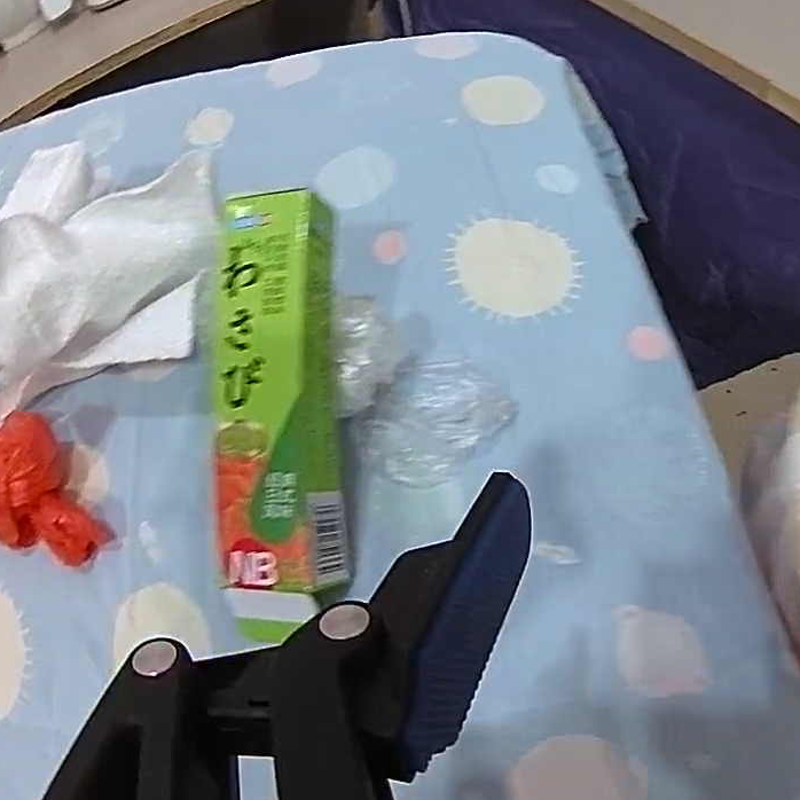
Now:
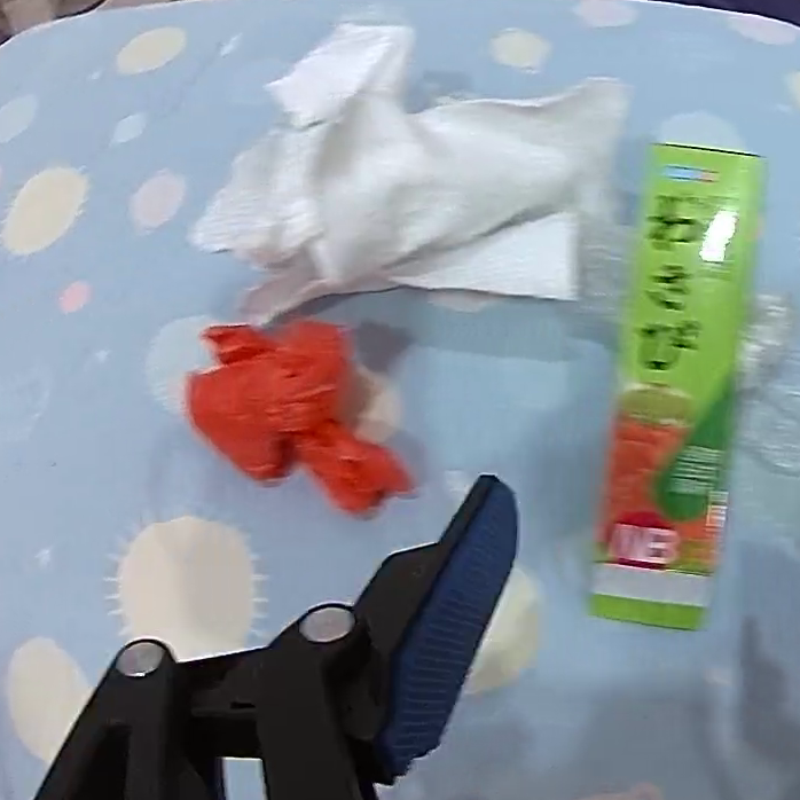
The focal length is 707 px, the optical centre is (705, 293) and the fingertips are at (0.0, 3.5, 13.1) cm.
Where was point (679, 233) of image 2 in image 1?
[244, 278]
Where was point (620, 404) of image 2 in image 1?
[217, 443]
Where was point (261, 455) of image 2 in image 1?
[9, 530]
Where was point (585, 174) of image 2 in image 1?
[209, 239]
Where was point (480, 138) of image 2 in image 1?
[113, 229]
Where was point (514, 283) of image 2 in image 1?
[151, 350]
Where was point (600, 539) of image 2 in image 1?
[222, 566]
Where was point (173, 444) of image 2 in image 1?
out of view
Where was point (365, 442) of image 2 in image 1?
[77, 507]
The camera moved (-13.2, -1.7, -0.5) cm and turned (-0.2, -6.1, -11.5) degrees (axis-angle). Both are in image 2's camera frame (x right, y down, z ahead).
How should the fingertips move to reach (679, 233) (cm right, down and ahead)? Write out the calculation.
Same point in image 1: (244, 278)
Lens distortion: too large to triangulate
Depth by eye ≈ 24.3 cm
Right of the camera = (x − centre x) × depth ÷ focal length = (679 − 705) × 24.3 ÷ 707 = -0.9 cm
Down from the camera = (y − centre y) × depth ÷ focal length = (233 − 293) × 24.3 ÷ 707 = -2.1 cm
Offset = (right, down, depth) − fingertips = (-0.9, -2.1, 24.3) − (0.0, 3.5, 13.1) = (-0.9, -5.6, 11.2) cm
Would closing now pinch that exact spot? no
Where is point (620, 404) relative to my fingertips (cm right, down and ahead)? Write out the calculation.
Same point in image 1: (217, 443)
Lens distortion: too large to triangulate
Depth by eye ≈ 22.7 cm
Right of the camera = (x − centre x) × depth ÷ focal length = (620 − 705) × 22.7 ÷ 707 = -2.7 cm
Down from the camera = (y − centre y) × depth ÷ focal length = (404 − 293) × 22.7 ÷ 707 = 3.6 cm
Offset = (right, down, depth) − fingertips = (-2.7, 3.6, 22.7) − (0.0, 3.5, 13.1) = (-2.7, 0.1, 9.6) cm
Would closing now pinch that exact spot? no
